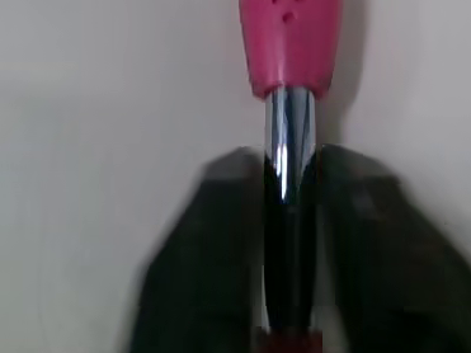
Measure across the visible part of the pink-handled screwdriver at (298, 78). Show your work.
Physical size ≈ 1.6 cm
Edges: (250, 78), (330, 78)
Apparent size = 330 - 250 = 80 px
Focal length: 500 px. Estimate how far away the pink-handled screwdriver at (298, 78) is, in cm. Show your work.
Depth = focal length * physical size / apparent size = 500 * 1.6 / 80 = 10.0 cm
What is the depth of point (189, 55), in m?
0.11
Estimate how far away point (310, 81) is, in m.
0.10
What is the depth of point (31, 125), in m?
0.11
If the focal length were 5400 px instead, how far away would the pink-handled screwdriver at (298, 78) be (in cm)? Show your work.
Depth = focal length * physical size / apparent size = 5400 * 1.6 / 80 = 108.0 cm
